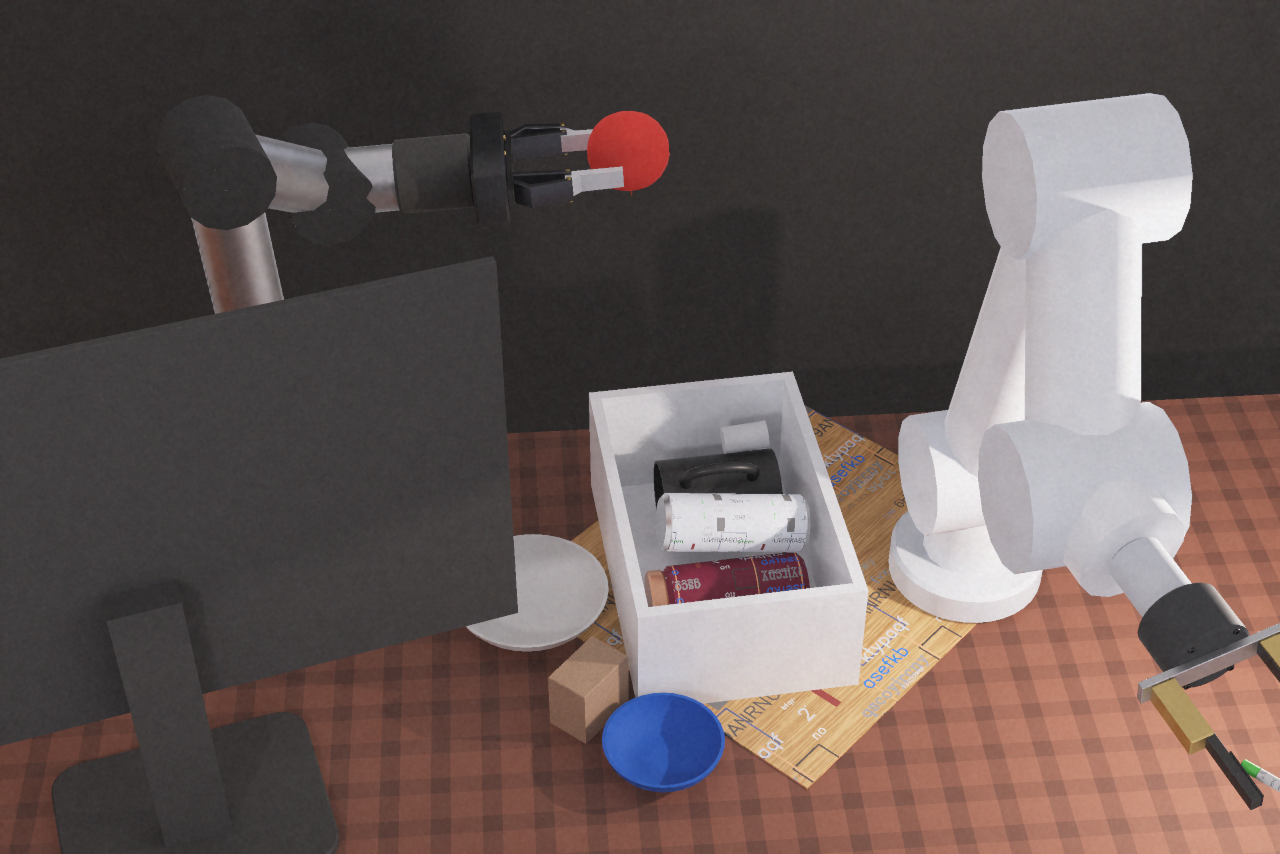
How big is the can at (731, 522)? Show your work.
True size ≈ 13.9 cm
Edge pixels: (656, 522), (809, 522)
Size in pixels = 809 − 656 = 153 px
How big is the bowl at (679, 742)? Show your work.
True size ≈ 10.5 cm
Edge pixels: (602, 742), (724, 742)
Size in pixels = 724 − 602 = 122 px
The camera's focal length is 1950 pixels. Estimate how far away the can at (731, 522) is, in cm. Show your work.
Distance from the camera = focal length × true size / size in pixels = 1950 × 13.9 / 153 = 177.2 cm
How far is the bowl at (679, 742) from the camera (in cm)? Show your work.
Distance from the camera = focal length × true size / size in pixels = 1950 × 10.5 / 122 = 167.8 cm
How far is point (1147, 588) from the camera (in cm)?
133.5
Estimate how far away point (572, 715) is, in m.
1.689
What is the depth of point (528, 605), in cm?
182.0
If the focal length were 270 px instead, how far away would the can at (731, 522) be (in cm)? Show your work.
Distance from the camera = focal length × true size / size in pixels = 270 × 13.9 / 153 = 24.5 cm
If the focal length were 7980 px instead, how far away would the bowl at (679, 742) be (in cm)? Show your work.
Distance from the camera = focal length × true size / size in pixels = 7980 × 10.5 / 122 = 686.8 cm
